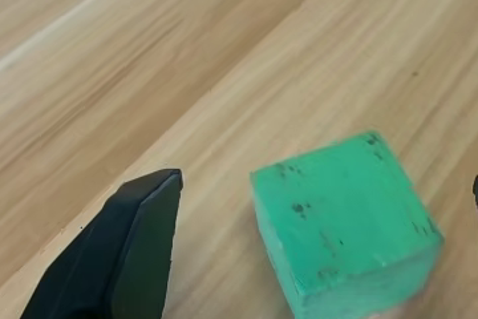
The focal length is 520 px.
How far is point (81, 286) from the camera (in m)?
0.08
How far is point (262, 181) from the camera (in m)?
0.14
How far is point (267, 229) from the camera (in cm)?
14.7
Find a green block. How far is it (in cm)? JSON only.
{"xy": [343, 230], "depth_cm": 13.5}
